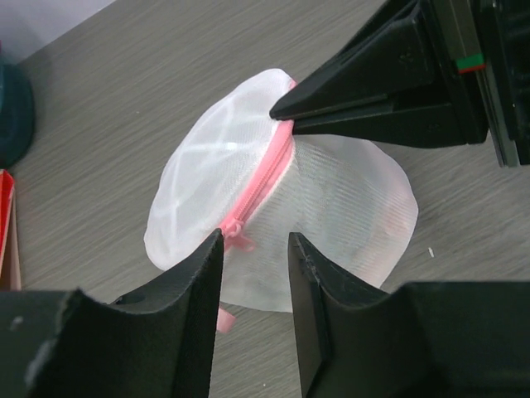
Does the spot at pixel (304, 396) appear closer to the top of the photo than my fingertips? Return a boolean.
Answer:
false
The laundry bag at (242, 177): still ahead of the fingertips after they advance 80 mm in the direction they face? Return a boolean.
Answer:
false
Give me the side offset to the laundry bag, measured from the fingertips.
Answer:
left: 8 mm
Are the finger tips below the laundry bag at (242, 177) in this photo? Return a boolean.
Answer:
true
